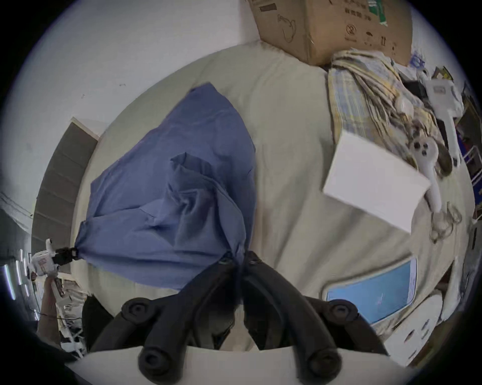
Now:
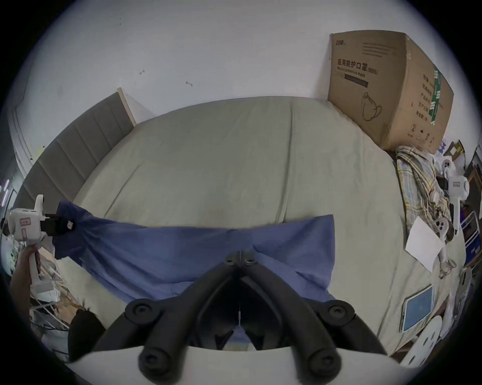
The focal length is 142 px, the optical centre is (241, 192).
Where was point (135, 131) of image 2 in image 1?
[99, 143]
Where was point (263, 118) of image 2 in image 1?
[174, 89]
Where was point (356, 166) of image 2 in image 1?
[249, 95]
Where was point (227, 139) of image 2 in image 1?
[140, 125]
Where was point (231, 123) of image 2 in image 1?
[149, 107]
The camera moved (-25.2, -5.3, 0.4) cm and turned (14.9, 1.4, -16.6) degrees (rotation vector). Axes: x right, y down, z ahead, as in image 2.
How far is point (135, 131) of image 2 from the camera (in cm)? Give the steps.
Same point in image 1: (99, 143)
Lens distortion: too large to triangulate
Depth ~ 78.2 cm
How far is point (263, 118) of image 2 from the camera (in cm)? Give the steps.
Same point in image 1: (174, 89)
Lens distortion: too large to triangulate
Depth ~ 51.2 cm
